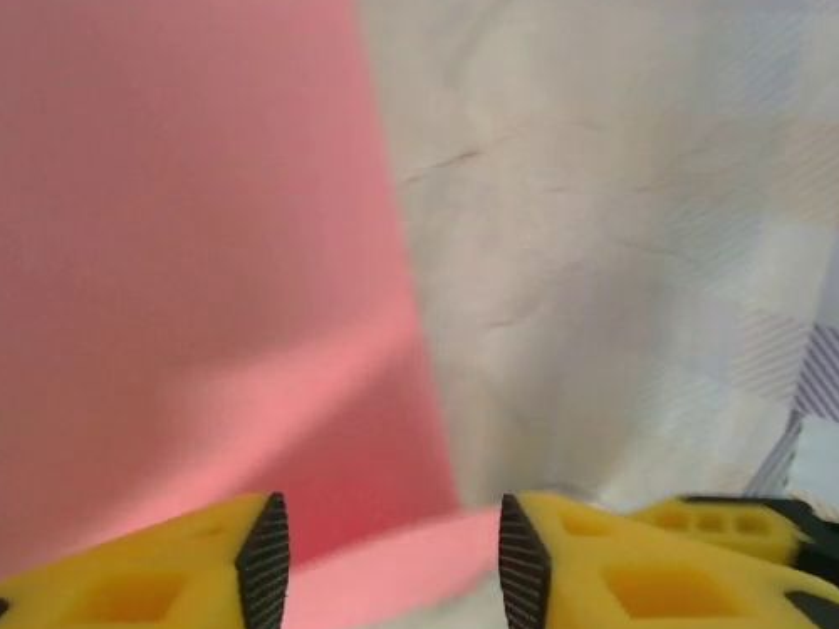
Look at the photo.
forward gap from the gripper tips along the gripper's pointing direction to the paper near (111, 207) (centimeters) ... 1.5
sideways alignment to the paper near (111, 207) (centimeters) ... left 3.7
